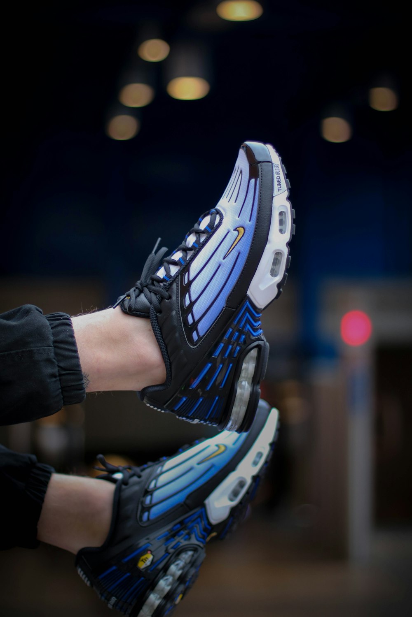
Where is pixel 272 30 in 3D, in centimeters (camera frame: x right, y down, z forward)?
(33, -139, 270)

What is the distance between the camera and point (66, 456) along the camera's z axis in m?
3.02

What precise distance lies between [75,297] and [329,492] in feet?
6.10

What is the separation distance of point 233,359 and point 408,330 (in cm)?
240

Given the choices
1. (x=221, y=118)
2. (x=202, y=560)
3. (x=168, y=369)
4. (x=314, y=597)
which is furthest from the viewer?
(x=221, y=118)

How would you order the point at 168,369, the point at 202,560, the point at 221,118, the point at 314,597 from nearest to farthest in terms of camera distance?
1. the point at 168,369
2. the point at 202,560
3. the point at 314,597
4. the point at 221,118

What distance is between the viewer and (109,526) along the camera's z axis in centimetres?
111

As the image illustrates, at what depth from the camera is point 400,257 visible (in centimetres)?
346

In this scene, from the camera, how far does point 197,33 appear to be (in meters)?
2.71

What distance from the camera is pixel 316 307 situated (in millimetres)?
3559

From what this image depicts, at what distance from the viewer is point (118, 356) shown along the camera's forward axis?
36.0 inches

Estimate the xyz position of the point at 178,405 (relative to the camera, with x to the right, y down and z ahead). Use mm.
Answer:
(-49, 173, 963)

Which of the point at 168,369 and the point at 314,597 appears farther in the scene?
the point at 314,597

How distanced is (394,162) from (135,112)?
161 centimetres

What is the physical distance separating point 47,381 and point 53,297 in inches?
97.9

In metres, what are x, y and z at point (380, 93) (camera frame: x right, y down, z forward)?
(1.00, -1.23, 3.10)

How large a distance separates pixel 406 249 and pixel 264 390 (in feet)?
4.19

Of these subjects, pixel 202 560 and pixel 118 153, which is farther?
pixel 118 153

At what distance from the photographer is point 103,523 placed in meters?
1.11

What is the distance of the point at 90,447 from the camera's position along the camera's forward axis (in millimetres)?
3203

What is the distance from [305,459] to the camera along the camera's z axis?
3.31m

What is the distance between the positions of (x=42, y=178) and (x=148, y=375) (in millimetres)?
2462

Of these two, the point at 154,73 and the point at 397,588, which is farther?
the point at 154,73
